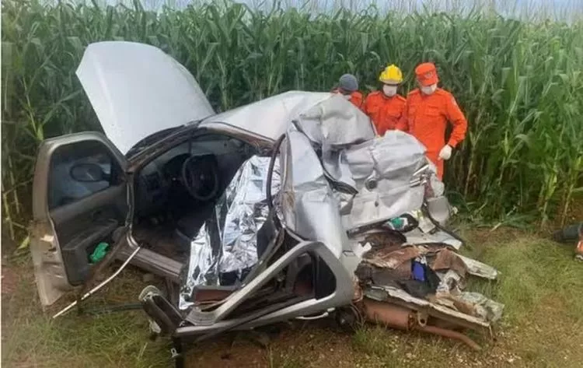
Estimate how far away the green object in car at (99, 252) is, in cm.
297.9
